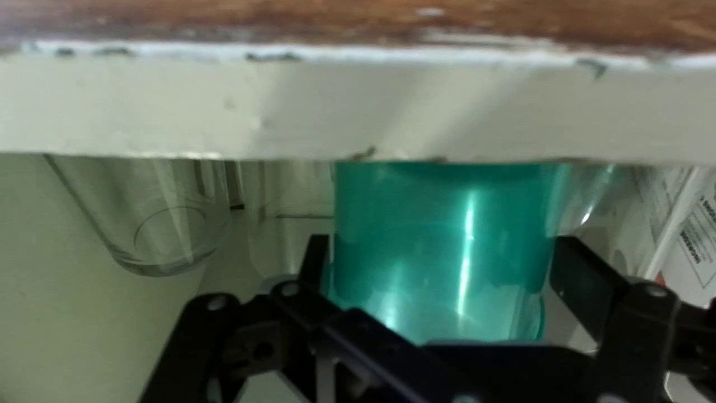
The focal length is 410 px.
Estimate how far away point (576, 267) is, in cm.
14.0
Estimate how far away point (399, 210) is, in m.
0.131
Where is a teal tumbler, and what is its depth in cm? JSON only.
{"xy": [446, 227], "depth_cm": 13.1}
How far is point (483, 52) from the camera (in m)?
0.069
